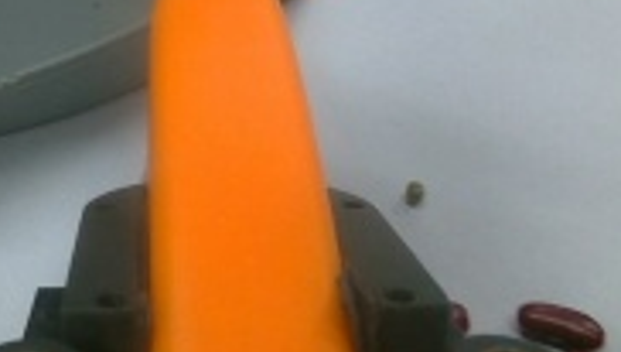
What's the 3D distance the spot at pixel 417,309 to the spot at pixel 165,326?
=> approximately 1.0 inches
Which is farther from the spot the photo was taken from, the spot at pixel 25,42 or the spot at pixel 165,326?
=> the spot at pixel 25,42
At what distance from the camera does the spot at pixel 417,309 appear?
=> approximately 3.0 inches
